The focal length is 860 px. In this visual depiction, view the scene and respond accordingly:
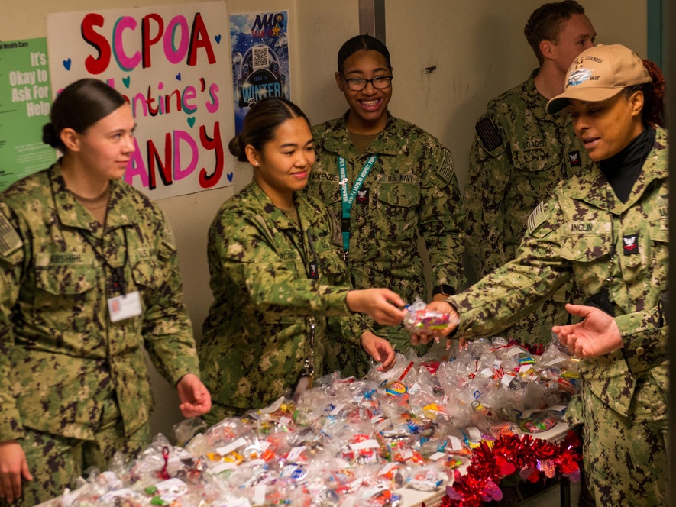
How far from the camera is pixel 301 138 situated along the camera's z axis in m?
3.17

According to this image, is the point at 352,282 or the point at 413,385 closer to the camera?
the point at 413,385

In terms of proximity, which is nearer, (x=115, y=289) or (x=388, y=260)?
(x=115, y=289)

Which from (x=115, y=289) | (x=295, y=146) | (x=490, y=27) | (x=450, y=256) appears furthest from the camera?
(x=490, y=27)

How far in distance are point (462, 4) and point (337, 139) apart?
164 cm

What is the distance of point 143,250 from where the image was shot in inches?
108

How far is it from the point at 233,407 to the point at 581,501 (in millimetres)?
1379

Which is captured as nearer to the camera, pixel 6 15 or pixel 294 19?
pixel 6 15

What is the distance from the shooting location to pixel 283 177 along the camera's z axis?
3.13 metres

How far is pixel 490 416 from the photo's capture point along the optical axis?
9.89 feet

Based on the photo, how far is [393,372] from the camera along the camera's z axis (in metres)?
3.33

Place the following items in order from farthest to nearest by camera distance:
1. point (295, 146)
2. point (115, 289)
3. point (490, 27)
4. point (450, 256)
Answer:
point (490, 27) → point (450, 256) → point (295, 146) → point (115, 289)

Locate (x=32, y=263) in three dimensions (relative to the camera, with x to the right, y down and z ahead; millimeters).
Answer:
(-883, 30, 2506)

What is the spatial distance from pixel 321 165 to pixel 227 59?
27.3 inches

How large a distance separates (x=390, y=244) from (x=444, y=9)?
1750mm

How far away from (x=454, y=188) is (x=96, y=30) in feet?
5.55

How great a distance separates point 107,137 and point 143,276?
45 centimetres

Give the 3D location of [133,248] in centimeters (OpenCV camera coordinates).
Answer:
(-64, -2, 272)

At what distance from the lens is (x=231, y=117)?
13.5 ft

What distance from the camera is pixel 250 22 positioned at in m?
4.15

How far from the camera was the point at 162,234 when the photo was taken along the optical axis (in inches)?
113

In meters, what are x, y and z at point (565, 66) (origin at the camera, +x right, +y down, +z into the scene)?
(1.16, -0.96, 4.41)

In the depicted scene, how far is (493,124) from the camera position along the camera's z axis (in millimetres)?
4487
